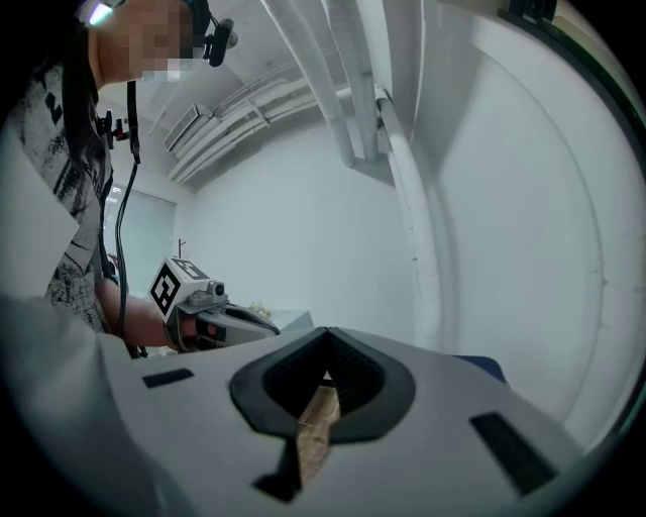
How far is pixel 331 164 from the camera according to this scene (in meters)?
1.327

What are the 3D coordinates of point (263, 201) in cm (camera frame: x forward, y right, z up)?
(154.2, -68.0, 57.2)

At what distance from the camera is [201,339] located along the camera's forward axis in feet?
0.530

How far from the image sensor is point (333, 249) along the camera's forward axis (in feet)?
4.176

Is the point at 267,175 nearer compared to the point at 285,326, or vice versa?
the point at 285,326

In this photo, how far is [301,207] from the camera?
1.394m

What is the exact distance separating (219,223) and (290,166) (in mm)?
1206

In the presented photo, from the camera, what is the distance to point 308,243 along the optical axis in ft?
4.420

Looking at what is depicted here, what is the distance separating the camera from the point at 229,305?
22.3 centimetres

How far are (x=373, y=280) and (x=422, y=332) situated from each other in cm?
60.8

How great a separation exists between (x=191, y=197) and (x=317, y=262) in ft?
8.670

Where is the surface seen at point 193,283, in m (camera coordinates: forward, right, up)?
(0.174, -0.189, -0.042)

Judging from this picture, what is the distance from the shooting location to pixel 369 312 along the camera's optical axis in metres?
1.152

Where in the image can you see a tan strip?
[316,423]

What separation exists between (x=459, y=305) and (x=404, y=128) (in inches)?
44.94

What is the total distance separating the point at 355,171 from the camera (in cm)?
125.2

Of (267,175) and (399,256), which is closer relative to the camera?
(399,256)

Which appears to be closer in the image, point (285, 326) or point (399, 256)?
point (285, 326)
